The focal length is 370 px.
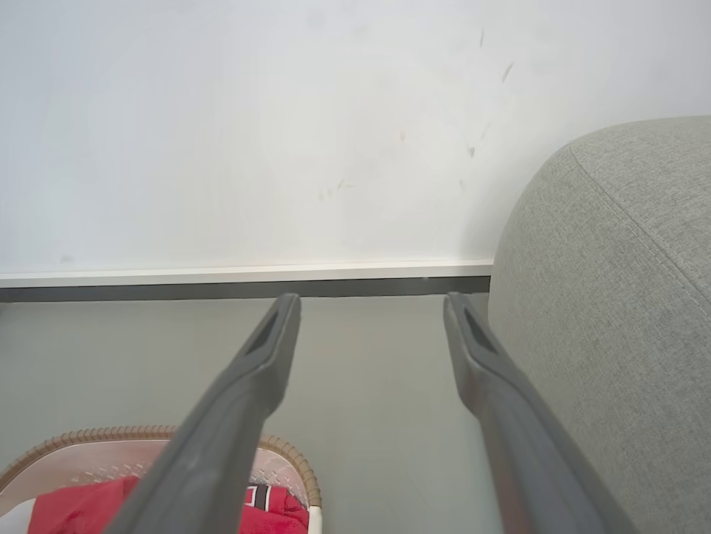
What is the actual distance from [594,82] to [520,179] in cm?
13.2

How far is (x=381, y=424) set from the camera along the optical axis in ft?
1.484

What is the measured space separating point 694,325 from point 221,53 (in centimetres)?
49.9

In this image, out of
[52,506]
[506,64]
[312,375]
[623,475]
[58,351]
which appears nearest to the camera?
[623,475]

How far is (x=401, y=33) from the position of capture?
39.7cm

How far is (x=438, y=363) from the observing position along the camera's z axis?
0.509 meters

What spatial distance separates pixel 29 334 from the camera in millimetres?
660

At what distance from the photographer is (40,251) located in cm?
64.8

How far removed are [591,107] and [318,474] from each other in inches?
21.62

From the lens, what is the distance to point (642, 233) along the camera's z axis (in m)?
0.200

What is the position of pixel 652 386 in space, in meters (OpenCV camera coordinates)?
(0.150, 0.059, 0.161)

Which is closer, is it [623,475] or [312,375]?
[623,475]

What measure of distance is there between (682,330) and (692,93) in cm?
40.1

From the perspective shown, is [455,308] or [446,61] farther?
[446,61]

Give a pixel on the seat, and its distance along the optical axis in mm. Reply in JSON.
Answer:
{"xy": [686, 296], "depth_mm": 162}

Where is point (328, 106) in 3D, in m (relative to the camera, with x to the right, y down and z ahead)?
(-0.032, -0.194, 0.452)

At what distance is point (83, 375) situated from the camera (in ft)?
1.883

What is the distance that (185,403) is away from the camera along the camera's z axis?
0.514m
